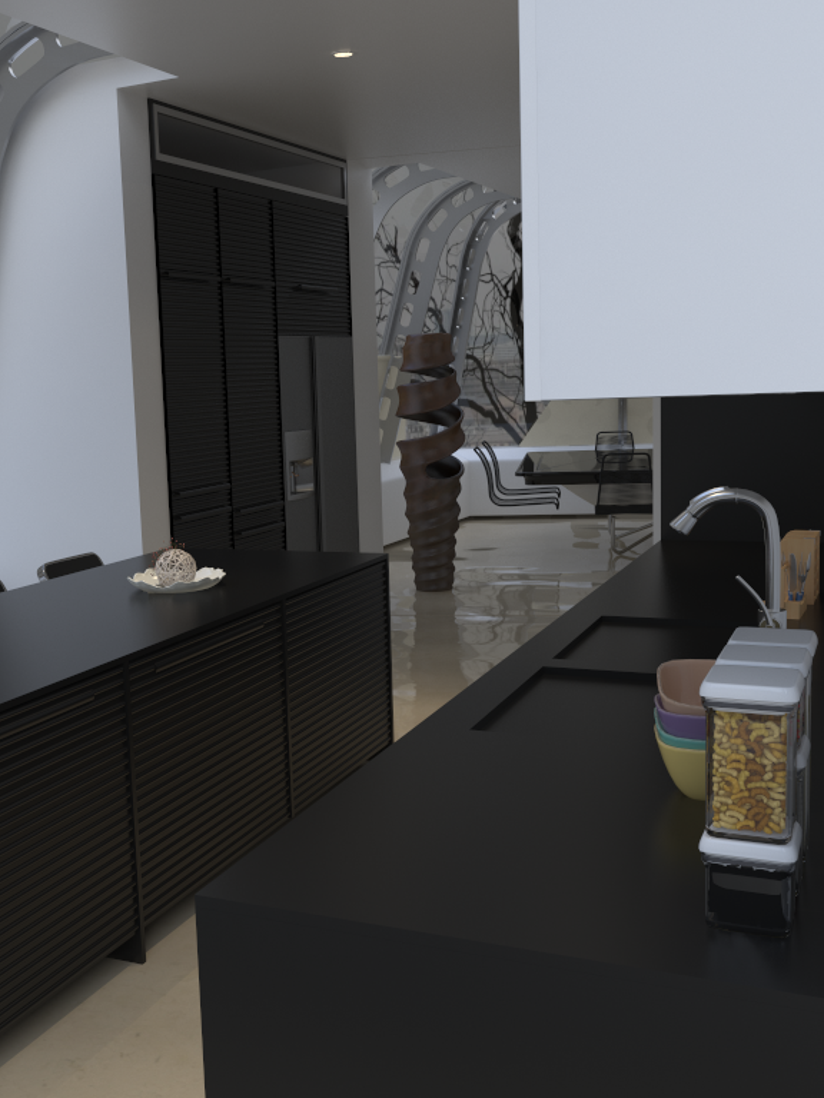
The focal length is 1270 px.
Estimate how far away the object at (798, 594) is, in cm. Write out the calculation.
Endpoints: (806, 566), (766, 608)
True size ≈ 16.1 cm
Apparent size = √((806 − 766)² + (608 − 566)²) = 58 px
Depth = focal length × true size / apparent size = 1270 × 16.1 / 58 = 352.5 cm
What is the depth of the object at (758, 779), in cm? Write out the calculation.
Endpoints: (760, 627), (747, 929)
True size ≈ 40.5 cm
Apparent size = √((760 − 747)² + (929 − 627)²) = 302 px
Depth = focal length × true size / apparent size = 1270 × 40.5 / 302 = 170.3 cm
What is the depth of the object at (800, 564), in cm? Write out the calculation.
Endpoints: (805, 529), (805, 605)
True size ≈ 22.0 cm
Apparent size = 605 − 529 = 76 px
Depth = focal length × true size / apparent size = 1270 × 22.0 / 76 = 367.6 cm
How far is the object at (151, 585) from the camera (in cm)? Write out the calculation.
Endpoints: (129, 578), (224, 577)
True size ≈ 32.9 cm
Apparent size = √((224 − 129)² + (578 − 577)²) = 95 px
Depth = focal length × true size / apparent size = 1270 × 32.9 / 95 = 439.8 cm
